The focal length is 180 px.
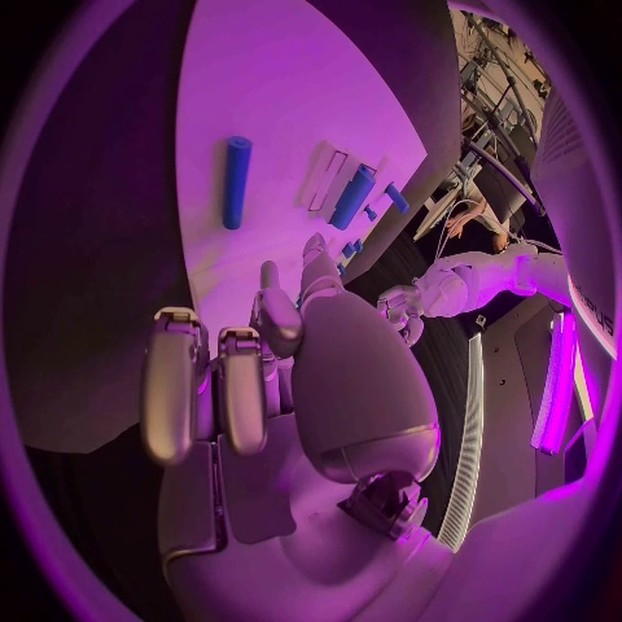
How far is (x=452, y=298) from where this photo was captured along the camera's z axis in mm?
289

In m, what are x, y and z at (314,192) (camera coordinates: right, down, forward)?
(0.008, -0.088, 0.149)

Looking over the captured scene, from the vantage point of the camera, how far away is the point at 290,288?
1.028 feet

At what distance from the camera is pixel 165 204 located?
80 mm

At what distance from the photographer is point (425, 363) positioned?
51.19 inches

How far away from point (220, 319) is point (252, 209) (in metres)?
0.140

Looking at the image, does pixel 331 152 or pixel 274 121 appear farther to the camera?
pixel 331 152

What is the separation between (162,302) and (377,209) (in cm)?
34.1

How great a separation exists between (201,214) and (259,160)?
5.1 cm

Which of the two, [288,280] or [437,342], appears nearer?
[288,280]

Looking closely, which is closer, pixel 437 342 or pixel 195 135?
pixel 195 135

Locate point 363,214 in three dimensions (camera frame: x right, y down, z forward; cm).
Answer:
(9.6, -12.8, 26.7)

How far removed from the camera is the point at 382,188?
0.235 meters

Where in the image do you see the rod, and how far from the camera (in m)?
(236, 183), 0.090 m

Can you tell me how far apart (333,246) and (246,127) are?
9.27 inches

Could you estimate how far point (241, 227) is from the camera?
0.139 m

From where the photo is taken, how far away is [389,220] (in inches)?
16.90

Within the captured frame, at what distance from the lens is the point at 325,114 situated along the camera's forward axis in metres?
0.100
